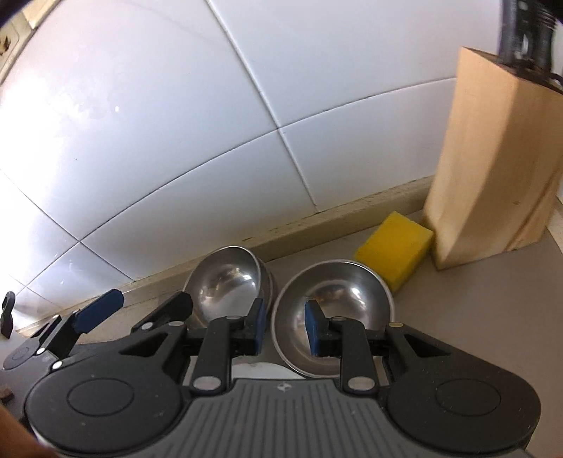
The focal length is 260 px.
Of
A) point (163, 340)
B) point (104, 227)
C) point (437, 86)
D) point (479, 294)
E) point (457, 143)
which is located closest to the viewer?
point (163, 340)

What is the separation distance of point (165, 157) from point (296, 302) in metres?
0.201

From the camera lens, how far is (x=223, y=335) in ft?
0.260

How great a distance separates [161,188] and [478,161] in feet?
1.008

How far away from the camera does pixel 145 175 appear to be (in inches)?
9.77

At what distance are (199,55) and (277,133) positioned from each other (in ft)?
0.348

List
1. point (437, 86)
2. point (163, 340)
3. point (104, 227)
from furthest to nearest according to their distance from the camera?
1. point (104, 227)
2. point (437, 86)
3. point (163, 340)

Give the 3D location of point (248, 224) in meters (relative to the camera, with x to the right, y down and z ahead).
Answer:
(-0.045, -0.025, 0.329)

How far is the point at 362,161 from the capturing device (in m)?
0.268

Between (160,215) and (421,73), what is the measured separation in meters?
0.333

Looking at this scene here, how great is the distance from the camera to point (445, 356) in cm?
6.1

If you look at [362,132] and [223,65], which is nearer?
[223,65]

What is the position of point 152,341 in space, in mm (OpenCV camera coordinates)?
(-44, 32, 75)

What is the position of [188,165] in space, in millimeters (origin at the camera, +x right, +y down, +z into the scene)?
(-98, -82, 248)

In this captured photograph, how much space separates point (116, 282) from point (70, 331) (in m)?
0.306

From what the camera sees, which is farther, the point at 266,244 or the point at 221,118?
the point at 266,244

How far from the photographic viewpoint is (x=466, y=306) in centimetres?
22.3

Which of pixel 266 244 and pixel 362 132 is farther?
pixel 266 244

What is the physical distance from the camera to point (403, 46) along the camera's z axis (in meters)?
0.164

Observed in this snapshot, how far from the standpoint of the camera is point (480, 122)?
132 millimetres

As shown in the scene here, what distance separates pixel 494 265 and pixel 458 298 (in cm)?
6.6

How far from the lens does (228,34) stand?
15.3 centimetres

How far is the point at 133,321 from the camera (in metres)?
0.408
